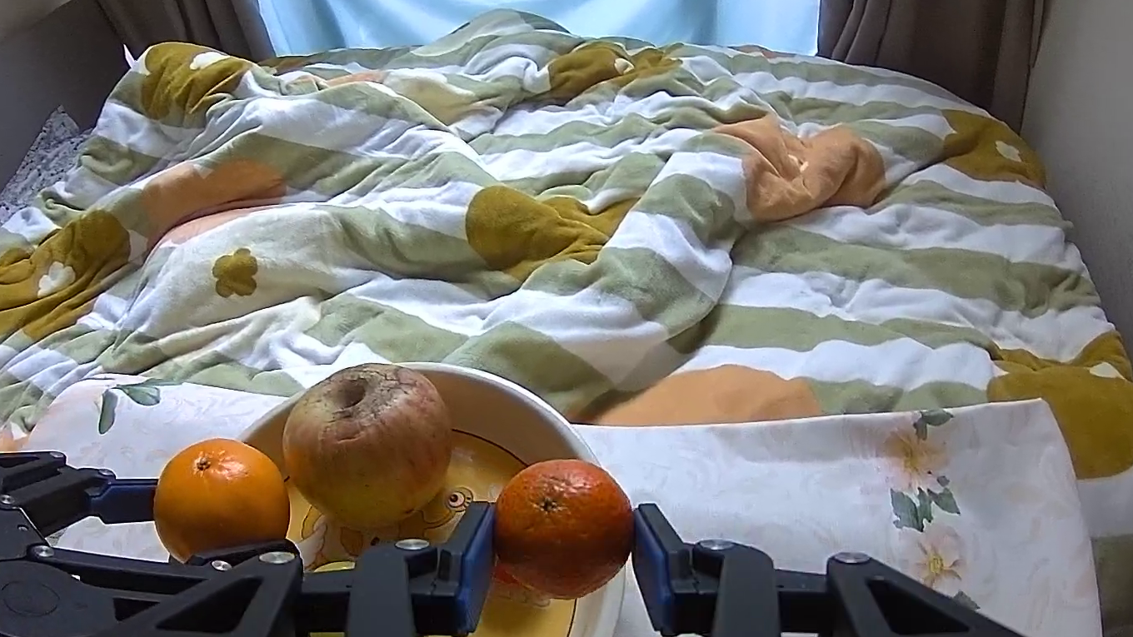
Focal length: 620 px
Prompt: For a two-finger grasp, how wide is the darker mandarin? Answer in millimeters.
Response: 29

